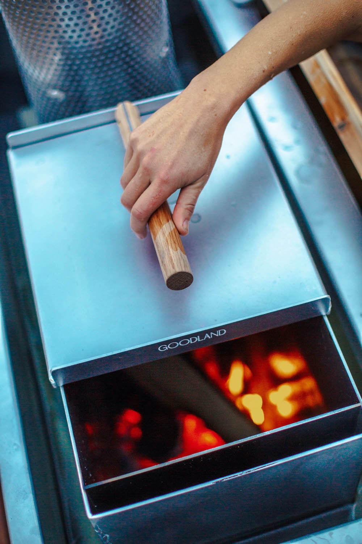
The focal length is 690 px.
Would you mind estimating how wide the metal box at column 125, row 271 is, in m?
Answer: 0.27 m
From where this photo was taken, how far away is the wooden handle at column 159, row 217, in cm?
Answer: 63 cm
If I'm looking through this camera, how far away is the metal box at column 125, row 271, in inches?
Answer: 27 in
